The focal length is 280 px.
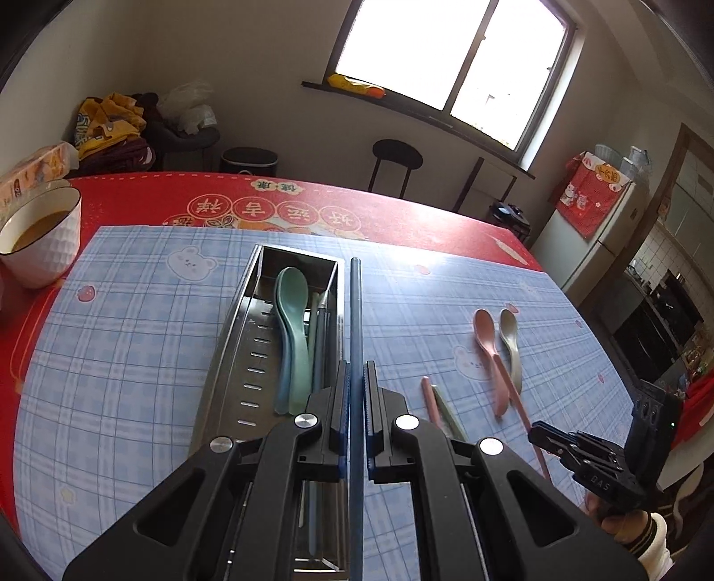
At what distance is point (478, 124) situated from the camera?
130.0 cm

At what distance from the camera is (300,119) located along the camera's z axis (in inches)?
38.84

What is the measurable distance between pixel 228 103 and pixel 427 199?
114.5cm

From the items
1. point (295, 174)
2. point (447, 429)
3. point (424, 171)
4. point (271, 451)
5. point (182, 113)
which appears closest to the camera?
point (271, 451)

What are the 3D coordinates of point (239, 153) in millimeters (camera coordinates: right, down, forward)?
(-468, -587, 938)

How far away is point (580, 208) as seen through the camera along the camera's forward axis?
4.303ft

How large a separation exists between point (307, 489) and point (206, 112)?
3.448 ft

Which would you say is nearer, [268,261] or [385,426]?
[385,426]

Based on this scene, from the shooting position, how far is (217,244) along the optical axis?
313 mm

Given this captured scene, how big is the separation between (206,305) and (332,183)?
1.143 m

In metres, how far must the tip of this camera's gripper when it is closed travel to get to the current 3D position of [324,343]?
0.121

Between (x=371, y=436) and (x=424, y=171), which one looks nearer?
(x=371, y=436)

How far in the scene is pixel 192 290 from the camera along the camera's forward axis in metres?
0.251

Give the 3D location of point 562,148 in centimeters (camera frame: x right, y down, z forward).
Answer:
(145.4, -104.6, 129.8)

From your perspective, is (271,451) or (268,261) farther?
(268,261)

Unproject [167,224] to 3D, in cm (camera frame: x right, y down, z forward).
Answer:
(-26.2, -10.3, 31.0)

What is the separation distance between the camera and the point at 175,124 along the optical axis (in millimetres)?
661

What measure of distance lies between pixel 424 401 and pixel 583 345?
467mm

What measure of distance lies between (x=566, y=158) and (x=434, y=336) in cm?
205.7

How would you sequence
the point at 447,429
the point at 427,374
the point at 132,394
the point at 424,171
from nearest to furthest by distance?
1. the point at 132,394
2. the point at 447,429
3. the point at 427,374
4. the point at 424,171

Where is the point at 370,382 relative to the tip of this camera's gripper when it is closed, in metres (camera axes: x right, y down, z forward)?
(0.006, -0.001, -0.026)

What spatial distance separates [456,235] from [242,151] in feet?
3.026

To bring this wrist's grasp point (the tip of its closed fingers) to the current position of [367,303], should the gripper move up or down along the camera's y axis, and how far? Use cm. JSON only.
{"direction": "up", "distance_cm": 2.8}

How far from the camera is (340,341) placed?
0.218m

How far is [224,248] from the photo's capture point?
0.311 meters

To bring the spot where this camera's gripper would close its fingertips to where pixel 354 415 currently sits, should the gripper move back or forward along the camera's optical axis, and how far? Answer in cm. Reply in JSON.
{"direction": "back", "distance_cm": 2.4}

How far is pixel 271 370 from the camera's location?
221 millimetres
